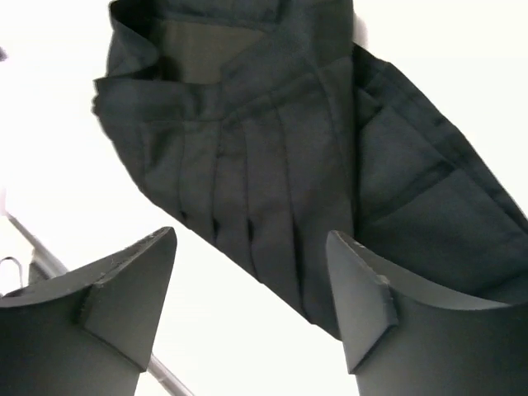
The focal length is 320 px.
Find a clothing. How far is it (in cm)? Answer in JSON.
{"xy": [256, 124], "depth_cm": 28.5}
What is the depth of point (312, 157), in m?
0.250
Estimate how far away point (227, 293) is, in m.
0.330
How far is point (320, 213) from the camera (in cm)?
25.1
